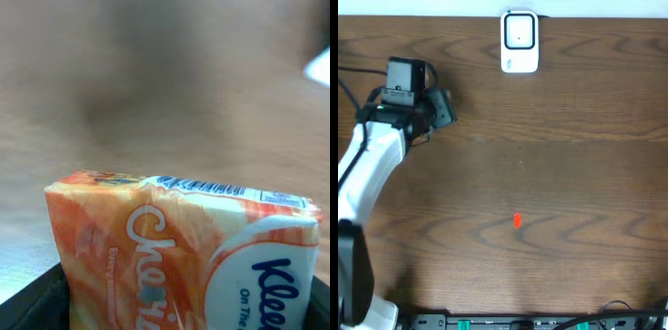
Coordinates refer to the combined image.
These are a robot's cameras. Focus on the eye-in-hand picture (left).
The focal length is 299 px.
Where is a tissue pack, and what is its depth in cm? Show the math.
Pixel: (184, 247)
Edges: (58, 250), (316, 250)
Size in pixels = 316 - 58 = 258 px
Physical size ≈ 6.4 cm
Distance from the camera = focal length * physical size / size in pixels = 299 * 6.4 / 258 = 7.4 cm
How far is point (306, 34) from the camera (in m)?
0.33
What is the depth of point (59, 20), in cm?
23.8
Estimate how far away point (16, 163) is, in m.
0.21
